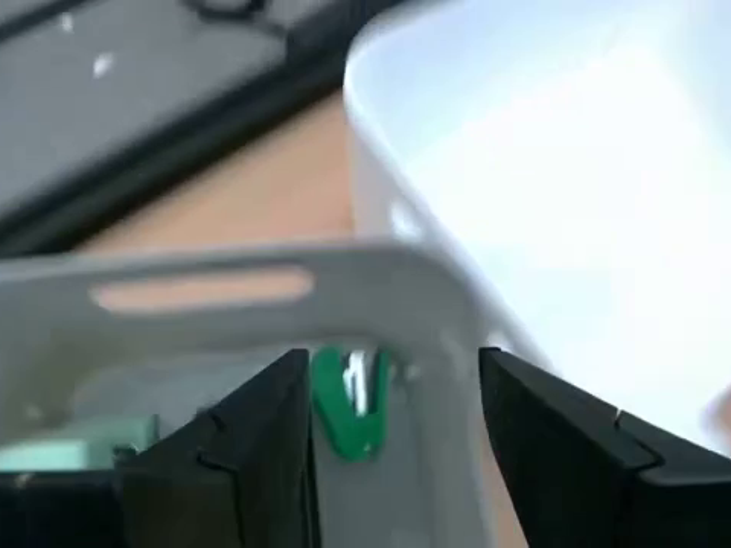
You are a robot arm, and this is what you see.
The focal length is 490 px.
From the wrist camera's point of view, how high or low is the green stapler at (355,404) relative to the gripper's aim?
4.3 centimetres down
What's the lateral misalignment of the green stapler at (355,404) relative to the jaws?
0.7 centimetres to the left
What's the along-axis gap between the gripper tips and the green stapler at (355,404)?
Approx. 4.8 centimetres
